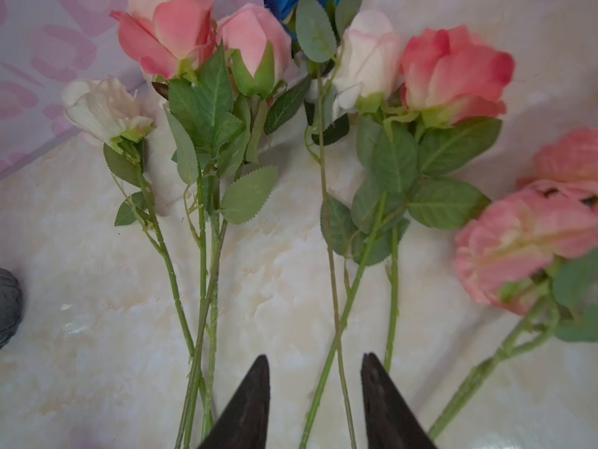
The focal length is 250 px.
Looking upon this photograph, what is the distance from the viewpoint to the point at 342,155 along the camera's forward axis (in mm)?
228

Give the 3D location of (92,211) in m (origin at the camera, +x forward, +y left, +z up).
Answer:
(0.318, 0.247, 0.015)

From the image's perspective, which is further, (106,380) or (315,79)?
(106,380)

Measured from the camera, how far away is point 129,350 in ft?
0.878

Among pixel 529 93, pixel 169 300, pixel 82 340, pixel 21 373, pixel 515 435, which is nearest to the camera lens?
pixel 515 435

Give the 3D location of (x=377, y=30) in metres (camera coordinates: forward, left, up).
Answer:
(0.181, -0.058, 0.133)

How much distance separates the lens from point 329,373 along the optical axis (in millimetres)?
201

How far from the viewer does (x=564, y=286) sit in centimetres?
13.0

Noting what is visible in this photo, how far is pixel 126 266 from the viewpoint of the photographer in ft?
0.942

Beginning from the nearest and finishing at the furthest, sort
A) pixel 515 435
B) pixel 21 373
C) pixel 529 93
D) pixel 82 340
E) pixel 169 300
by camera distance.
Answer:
pixel 515 435 < pixel 529 93 < pixel 169 300 < pixel 82 340 < pixel 21 373

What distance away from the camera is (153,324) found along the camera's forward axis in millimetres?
263

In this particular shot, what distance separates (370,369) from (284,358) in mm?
152

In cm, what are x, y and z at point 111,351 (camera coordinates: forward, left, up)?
(27.5, 19.5, -12.4)

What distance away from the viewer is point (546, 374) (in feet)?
0.515

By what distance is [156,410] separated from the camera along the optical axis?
0.809 feet

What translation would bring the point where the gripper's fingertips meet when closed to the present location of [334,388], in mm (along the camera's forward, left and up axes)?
(104, -24, -72)

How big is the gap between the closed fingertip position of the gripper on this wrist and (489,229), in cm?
12.9

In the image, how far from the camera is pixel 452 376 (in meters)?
0.174

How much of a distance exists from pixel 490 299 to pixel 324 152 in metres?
0.167

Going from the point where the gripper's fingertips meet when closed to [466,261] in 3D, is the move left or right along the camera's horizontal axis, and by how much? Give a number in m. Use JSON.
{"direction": "right", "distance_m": 0.104}

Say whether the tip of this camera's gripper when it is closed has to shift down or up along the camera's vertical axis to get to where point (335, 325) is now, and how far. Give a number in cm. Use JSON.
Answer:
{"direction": "down", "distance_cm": 2.7}

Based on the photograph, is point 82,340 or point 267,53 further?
point 82,340

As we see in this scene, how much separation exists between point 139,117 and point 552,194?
1.172 feet

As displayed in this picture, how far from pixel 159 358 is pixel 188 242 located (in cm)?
10.9

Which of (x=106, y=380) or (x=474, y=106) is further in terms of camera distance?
(x=106, y=380)

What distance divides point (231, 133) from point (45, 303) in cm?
31.1

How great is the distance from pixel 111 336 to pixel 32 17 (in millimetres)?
310
